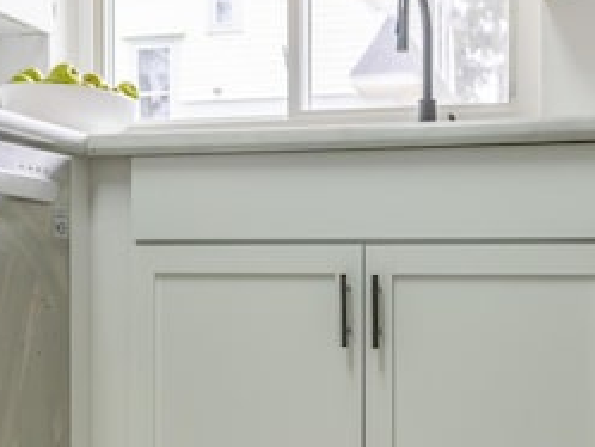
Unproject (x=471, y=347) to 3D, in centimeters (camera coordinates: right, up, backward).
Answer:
(32, -23, -132)

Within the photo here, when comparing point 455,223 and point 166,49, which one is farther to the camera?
point 166,49

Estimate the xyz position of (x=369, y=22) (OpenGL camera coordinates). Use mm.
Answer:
(202, 529, -2021)

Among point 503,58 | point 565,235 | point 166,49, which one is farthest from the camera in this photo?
point 166,49

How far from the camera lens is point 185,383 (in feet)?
4.99

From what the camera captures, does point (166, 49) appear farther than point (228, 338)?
Yes

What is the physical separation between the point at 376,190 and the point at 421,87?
53cm

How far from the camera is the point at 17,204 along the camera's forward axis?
1423mm

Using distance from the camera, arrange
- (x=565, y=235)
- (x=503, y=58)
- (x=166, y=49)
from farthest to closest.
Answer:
(x=166, y=49) → (x=503, y=58) → (x=565, y=235)

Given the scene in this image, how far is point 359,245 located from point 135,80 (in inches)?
44.4

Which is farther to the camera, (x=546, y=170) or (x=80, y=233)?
(x=80, y=233)

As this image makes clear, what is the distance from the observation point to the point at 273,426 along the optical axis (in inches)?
56.8

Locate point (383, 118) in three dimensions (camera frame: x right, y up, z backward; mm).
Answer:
(233, 270, -1951)

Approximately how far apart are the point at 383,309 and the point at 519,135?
15.9 inches

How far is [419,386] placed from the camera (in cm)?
134

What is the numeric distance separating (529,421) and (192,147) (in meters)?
0.83

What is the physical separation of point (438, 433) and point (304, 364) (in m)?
0.29

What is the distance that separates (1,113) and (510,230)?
902mm

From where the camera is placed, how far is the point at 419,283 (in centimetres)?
136

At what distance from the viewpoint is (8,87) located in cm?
191

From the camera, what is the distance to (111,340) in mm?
1599

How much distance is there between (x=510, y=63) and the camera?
1.85 m

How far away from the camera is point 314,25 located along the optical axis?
2076 mm
